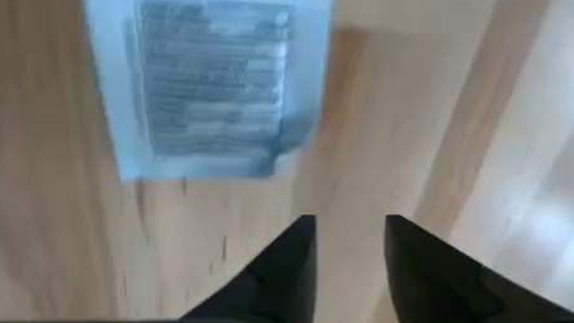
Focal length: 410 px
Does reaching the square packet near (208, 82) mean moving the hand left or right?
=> left
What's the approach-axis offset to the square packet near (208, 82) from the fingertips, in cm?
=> 1.1
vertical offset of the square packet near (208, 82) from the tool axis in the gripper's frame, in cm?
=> 3.7 up
